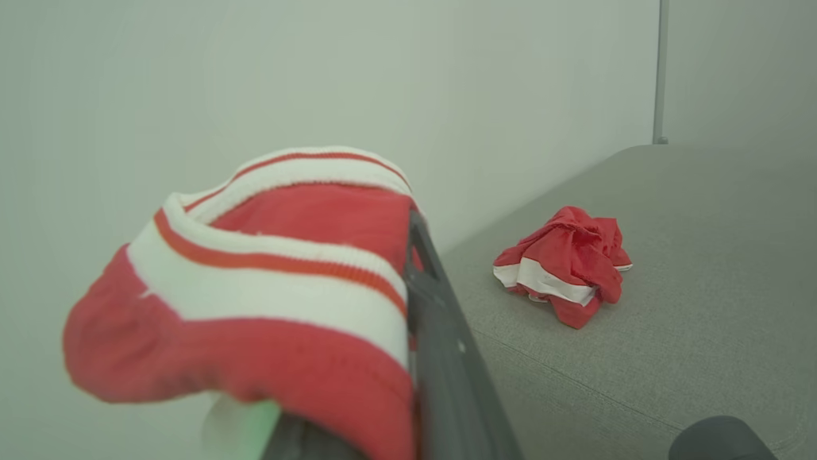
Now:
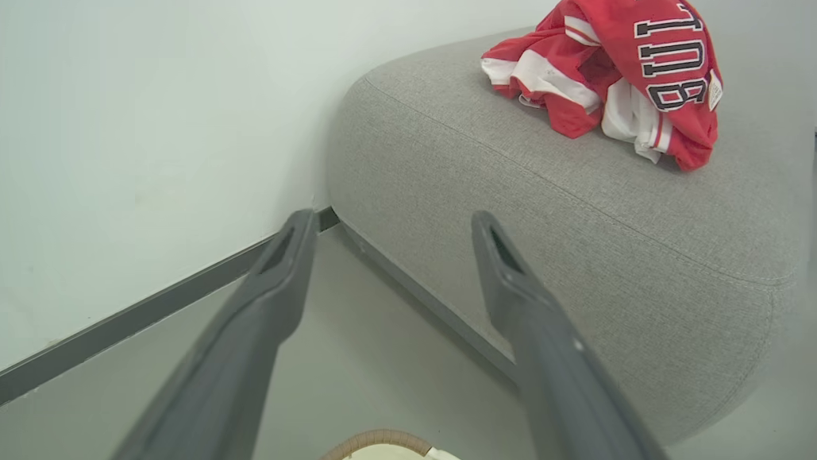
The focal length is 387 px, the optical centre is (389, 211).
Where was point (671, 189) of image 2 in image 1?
[667, 368]
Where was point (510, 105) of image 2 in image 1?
[523, 303]
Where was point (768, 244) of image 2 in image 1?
[767, 408]
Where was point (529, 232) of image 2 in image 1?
[560, 421]
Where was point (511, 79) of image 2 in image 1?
[517, 284]
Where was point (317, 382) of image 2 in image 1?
out of view
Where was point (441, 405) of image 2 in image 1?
out of view
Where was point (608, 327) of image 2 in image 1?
out of view
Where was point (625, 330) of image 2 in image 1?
out of view
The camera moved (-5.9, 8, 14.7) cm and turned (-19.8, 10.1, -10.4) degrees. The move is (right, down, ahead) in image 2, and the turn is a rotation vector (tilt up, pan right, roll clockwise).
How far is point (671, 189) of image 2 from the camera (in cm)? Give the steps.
Match in image 1: (667, 368)
Lens distortion: small
Corrected for the turn = (667, 368) rotated by (19.8, -10.1, 10.4) degrees = (541, 253)
Shift in x = 541 - 671 = -130 px
Pixels from centre = 541 - 389 = 152 px
Depth = (focal length * move right - pixels from centre * move ahead) / shift = (387 * (-5.9) - 152 * 14.7) / (-130) = (-2283.3 - 2234.4) / (-130) = -4517.7 / (-130) = 34.8 cm
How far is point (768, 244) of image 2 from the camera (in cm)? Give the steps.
Match in image 1: (767, 408)
Lens distortion: too large to triangulate
Depth ≈ 32.0 cm
